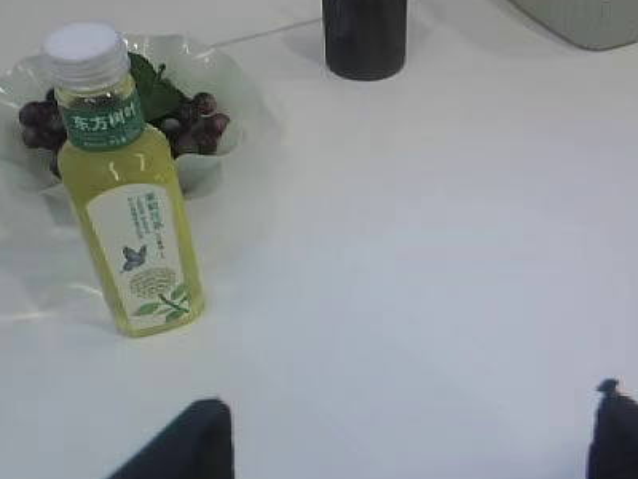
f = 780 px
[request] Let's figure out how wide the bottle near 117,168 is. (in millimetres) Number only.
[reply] 59
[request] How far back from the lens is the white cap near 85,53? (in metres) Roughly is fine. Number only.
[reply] 0.40
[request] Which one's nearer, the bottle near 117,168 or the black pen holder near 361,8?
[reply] bottle
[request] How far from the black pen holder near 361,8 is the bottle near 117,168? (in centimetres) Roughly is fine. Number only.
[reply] 34
